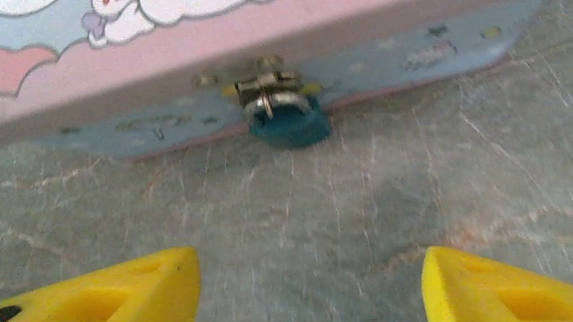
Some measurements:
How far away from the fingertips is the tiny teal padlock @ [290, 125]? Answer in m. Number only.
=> 0.048
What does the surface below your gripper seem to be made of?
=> It looks like grey-green stone, perhaps marble, with pale veins.
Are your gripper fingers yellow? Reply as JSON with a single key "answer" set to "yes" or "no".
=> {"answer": "yes"}
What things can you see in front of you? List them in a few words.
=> decorated box, metal latch, padlock, gripper fingers
